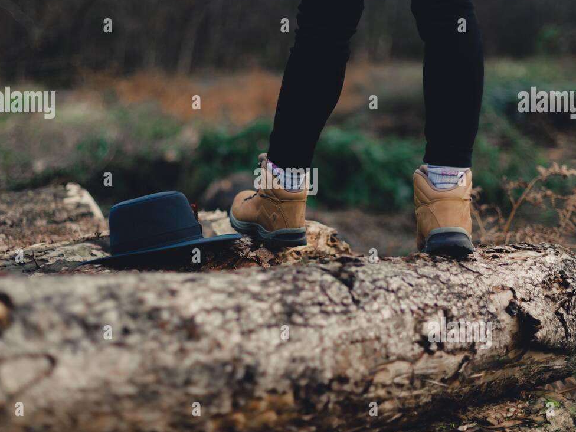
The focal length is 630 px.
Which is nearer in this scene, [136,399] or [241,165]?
[136,399]

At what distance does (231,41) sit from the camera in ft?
39.1

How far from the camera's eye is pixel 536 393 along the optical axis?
2.16 m

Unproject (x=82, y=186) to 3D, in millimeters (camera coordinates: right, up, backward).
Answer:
(-1623, 236, -4960)

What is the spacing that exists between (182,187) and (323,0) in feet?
12.0

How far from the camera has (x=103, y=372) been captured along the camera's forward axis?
50.8 inches

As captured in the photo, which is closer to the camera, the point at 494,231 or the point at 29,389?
the point at 29,389

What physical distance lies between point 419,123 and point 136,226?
6144 mm

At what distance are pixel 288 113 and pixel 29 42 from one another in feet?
25.9

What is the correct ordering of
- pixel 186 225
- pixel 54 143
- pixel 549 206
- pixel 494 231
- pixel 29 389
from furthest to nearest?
pixel 54 143, pixel 549 206, pixel 494 231, pixel 186 225, pixel 29 389

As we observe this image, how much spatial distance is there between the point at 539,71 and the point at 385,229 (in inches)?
220

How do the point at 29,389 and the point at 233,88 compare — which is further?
the point at 233,88

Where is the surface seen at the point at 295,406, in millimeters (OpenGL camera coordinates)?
(19, -456, -1512)

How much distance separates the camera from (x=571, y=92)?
701cm

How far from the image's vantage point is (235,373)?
4.66ft

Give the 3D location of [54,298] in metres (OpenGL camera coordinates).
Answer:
(-0.49, -0.17, -1.31)

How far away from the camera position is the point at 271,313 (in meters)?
1.53

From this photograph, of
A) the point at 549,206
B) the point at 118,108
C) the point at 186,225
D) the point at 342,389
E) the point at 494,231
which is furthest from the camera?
the point at 118,108

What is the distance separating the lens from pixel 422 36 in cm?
199

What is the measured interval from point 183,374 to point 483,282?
0.96 metres

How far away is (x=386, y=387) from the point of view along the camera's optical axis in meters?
1.65

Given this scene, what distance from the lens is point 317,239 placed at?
2674 millimetres

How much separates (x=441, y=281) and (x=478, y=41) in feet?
2.46
